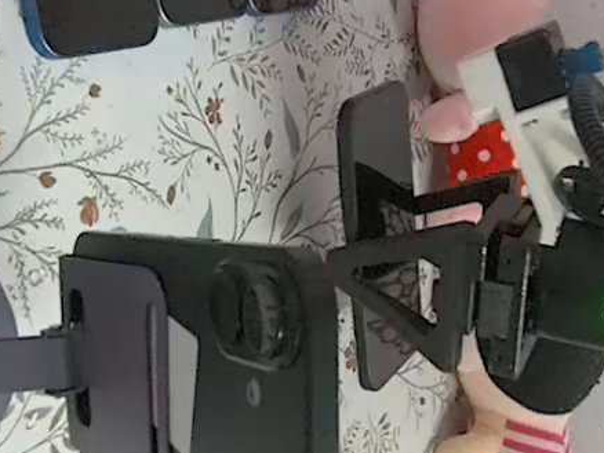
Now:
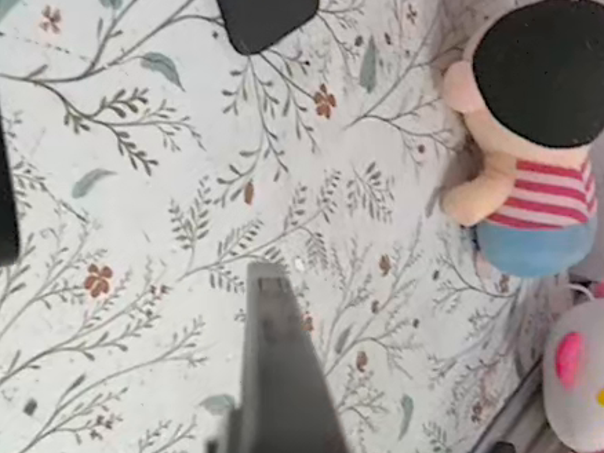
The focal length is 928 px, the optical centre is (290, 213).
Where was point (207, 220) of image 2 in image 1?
out of view
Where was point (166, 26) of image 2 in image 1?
hidden
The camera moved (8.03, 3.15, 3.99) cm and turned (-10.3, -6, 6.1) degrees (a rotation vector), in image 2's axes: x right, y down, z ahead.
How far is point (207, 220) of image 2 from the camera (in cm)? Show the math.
In image 1: out of view, so can't triangulate
Depth by eye ≈ 44.3 cm
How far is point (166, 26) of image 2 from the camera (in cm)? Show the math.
In image 1: hidden, so can't triangulate
Depth by eye ≈ 42.3 cm
